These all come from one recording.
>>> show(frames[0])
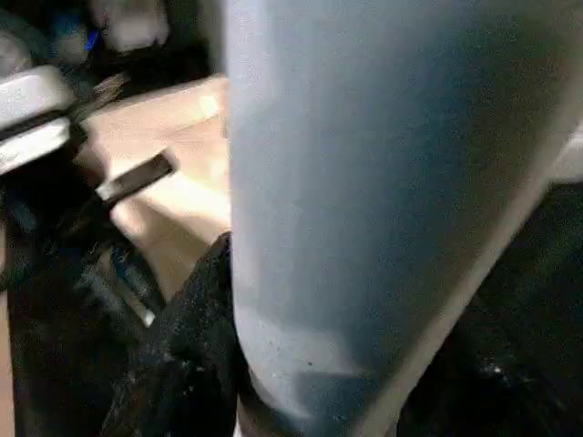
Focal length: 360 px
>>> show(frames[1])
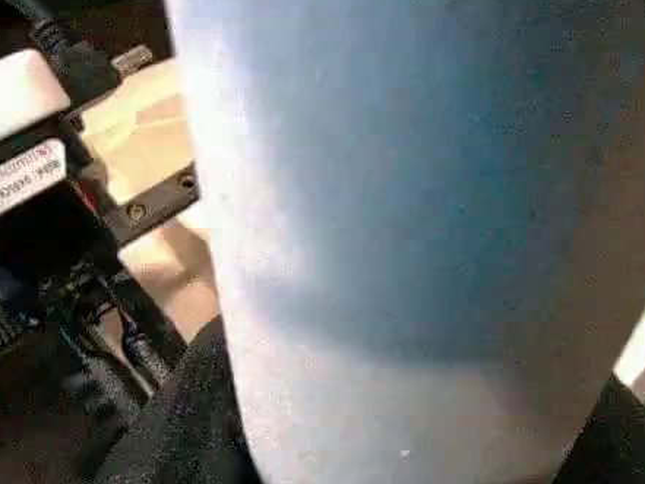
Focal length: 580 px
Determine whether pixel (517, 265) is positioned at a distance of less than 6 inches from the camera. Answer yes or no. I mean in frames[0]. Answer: No
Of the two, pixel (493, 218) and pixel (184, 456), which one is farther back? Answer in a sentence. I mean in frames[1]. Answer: Of pixel (493, 218) and pixel (184, 456), the one with the larger depth is pixel (184, 456).
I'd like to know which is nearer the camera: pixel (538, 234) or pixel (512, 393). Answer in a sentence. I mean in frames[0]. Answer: Of the two, pixel (538, 234) and pixel (512, 393), the one nearest the camera is pixel (512, 393).
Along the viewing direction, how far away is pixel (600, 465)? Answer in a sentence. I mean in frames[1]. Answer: Pixel (600, 465) is at a depth of 2.8 inches.
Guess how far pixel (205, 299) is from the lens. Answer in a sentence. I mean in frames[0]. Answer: The camera is separated from pixel (205, 299) by 2.9 inches.
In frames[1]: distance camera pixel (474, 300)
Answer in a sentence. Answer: Judging by eye, pixel (474, 300) is 1.9 inches from the camera.
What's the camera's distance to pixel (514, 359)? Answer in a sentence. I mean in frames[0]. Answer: Pixel (514, 359) sits 2.5 inches from the camera.
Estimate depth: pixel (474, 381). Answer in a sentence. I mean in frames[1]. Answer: The distance between the camera and pixel (474, 381) comes out to 2.1 inches.
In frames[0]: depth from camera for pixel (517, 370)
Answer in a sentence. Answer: Pixel (517, 370) sits 2.5 inches from the camera.
